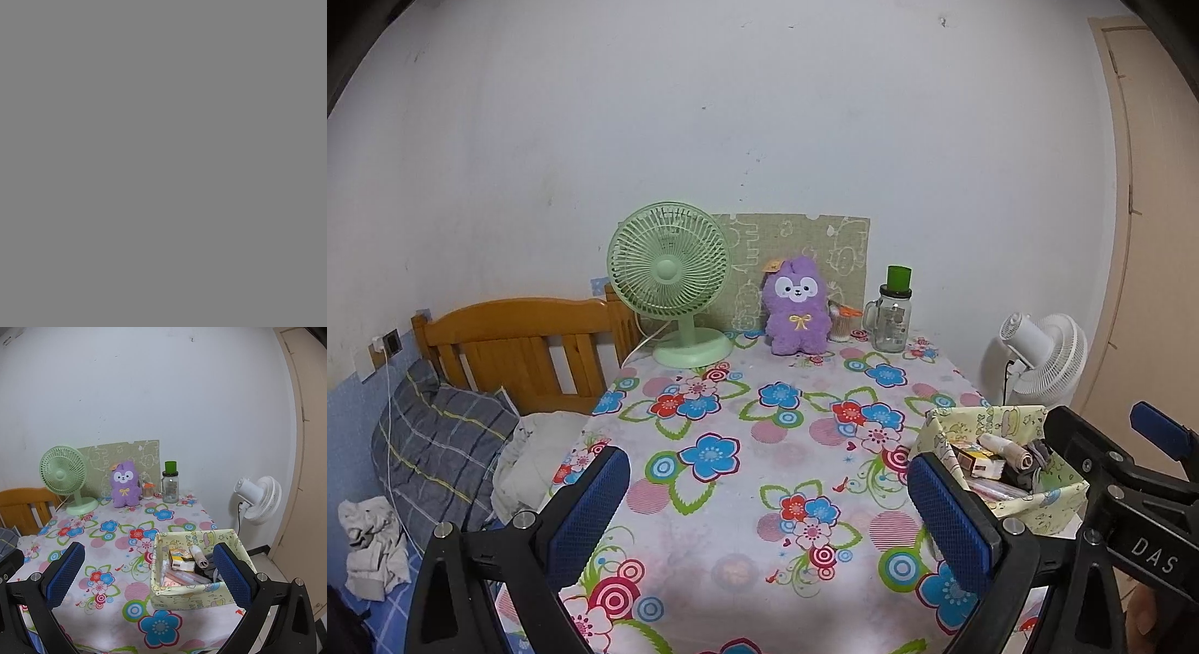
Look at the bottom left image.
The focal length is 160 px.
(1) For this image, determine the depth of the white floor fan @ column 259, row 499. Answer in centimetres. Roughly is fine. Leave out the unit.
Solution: 72
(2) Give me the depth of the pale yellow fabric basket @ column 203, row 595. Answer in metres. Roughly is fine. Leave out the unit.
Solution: 0.22
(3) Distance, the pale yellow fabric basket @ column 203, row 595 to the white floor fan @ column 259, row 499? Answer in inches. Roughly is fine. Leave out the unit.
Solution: 27
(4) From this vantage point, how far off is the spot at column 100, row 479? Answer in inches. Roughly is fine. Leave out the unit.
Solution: 30
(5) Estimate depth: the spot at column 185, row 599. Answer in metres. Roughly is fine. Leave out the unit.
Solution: 0.22
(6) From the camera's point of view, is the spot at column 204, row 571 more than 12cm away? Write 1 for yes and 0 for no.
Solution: 1
